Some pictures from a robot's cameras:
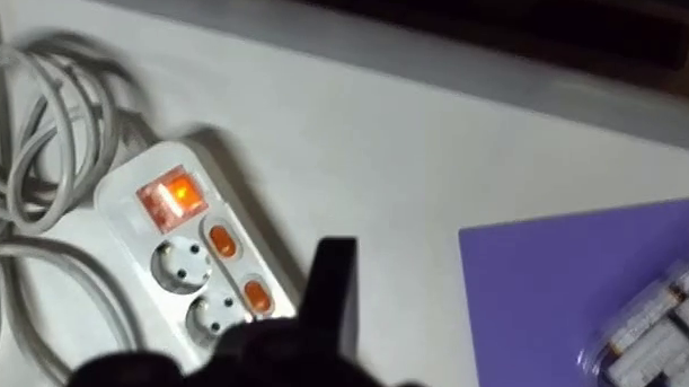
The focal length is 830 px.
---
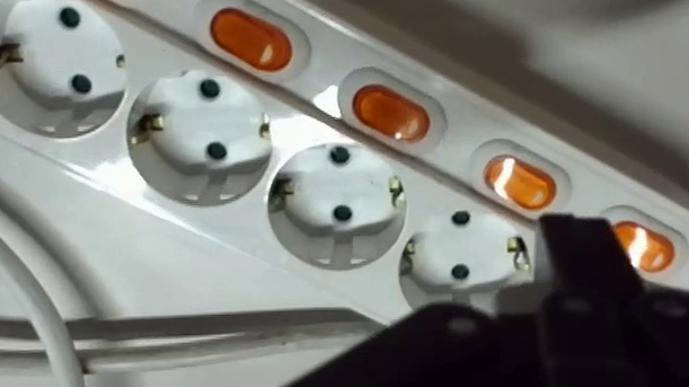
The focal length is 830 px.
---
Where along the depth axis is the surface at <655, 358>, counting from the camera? 0.113 meters
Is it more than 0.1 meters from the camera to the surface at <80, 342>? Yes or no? yes
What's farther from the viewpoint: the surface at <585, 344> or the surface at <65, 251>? the surface at <65, 251>
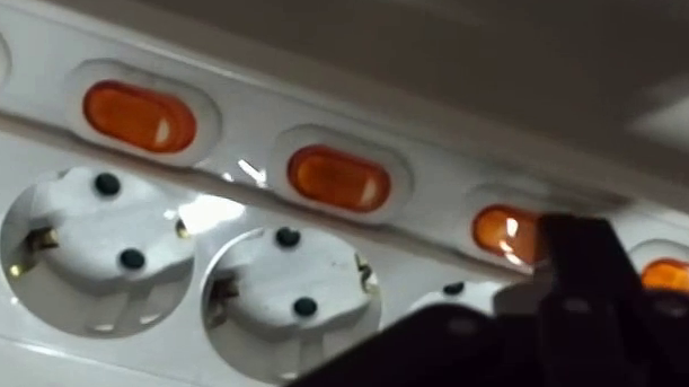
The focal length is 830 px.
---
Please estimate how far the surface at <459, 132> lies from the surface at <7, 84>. 0.091 meters
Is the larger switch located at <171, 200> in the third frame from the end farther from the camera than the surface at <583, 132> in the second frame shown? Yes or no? yes
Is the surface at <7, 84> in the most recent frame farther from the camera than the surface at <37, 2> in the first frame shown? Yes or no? no
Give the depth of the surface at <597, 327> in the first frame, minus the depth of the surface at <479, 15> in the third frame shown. 0.361 meters
